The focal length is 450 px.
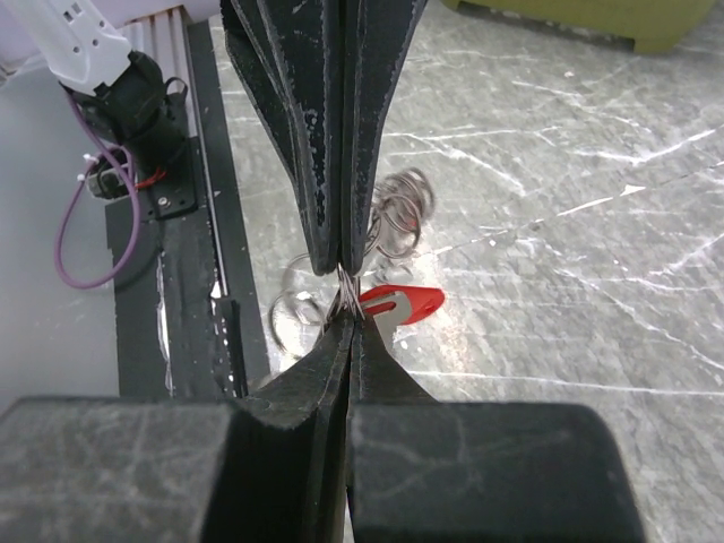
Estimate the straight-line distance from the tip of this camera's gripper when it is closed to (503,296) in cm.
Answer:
32.2

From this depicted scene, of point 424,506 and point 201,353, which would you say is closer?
point 424,506

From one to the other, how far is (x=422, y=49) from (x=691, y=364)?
48.5cm

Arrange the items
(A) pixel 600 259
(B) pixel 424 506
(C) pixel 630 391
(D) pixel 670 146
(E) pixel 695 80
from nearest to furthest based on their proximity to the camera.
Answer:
(B) pixel 424 506
(C) pixel 630 391
(A) pixel 600 259
(D) pixel 670 146
(E) pixel 695 80

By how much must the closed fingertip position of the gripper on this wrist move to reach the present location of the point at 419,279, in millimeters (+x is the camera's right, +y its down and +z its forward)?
(55, -8, 309)

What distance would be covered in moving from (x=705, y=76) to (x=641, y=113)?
0.095m

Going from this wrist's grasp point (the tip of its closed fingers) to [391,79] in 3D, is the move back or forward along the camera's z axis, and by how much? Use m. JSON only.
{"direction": "back", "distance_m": 0.054}

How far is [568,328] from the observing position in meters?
0.419

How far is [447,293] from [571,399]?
0.484ft

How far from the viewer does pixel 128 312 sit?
0.482 metres

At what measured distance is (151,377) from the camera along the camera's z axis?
447 millimetres

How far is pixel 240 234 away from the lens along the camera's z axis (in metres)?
0.513

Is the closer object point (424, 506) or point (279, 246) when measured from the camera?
point (424, 506)

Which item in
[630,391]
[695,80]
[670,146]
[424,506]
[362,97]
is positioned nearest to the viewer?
[424,506]

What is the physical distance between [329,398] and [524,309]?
38.6 cm

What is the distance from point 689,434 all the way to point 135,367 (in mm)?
519

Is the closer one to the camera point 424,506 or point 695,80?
point 424,506

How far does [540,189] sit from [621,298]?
0.464ft

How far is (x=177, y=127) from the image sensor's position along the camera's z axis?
56.5 centimetres

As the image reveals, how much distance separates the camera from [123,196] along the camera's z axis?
549 millimetres

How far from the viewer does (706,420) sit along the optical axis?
373 mm

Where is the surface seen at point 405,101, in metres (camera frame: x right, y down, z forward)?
(0.045, -0.213, 0.562)

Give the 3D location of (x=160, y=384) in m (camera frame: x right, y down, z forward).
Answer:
(-0.211, 0.115, 0.443)

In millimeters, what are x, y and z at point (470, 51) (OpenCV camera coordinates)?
(132, -288, 584)

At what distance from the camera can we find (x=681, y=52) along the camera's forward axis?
53.9cm

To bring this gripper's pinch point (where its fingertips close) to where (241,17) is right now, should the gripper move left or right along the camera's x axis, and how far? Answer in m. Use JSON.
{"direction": "left", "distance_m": 0.028}

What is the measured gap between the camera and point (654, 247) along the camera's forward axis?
0.442m
